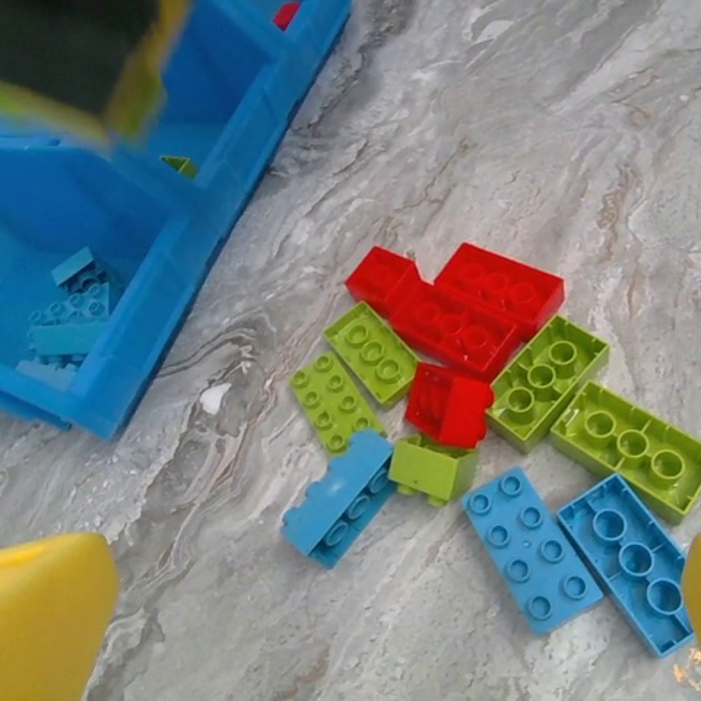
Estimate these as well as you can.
Viewed from the camera, which direction does the green brick at (603,431) move if it trades places with the red lego at (447,402): right or left? Format: JSON
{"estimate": "left"}
In a sideways sweep starting at the far right edge of the camera view, does the gripper line up with the blue brick at (535,558) after or before its current spot? Format: JSON
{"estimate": "before"}
If the camera pans left, does the blue brick at (535,558) leave the frame earlier or later than whatever is at the centre right now? Format: JSON
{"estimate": "earlier"}
Is this statement true or false: the green brick at (603,431) is not to the left of the red lego at (447,402)? Format: JSON
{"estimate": "true"}
